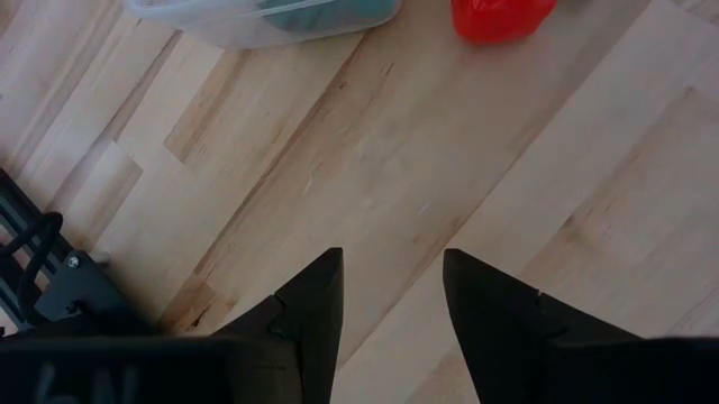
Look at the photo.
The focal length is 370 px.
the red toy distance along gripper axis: 13.5 cm
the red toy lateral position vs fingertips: Right 6.4 cm
